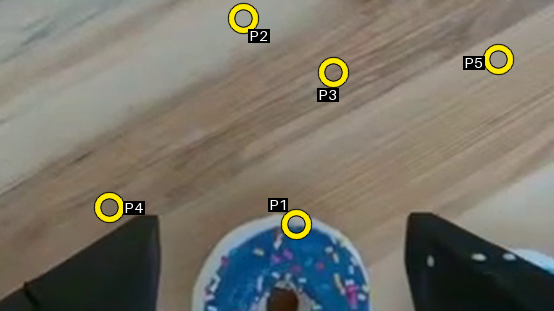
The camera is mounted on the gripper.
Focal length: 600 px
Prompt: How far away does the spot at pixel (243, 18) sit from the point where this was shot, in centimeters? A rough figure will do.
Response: 17

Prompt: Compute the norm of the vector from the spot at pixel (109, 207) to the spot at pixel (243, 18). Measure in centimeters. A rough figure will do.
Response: 7

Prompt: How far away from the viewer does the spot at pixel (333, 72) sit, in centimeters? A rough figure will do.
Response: 18

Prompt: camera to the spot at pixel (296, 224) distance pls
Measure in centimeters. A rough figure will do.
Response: 16

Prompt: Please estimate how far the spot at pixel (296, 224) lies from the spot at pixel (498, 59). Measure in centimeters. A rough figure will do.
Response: 8

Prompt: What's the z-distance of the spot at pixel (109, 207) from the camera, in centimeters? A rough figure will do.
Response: 17

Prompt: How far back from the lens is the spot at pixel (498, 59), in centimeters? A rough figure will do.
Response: 19

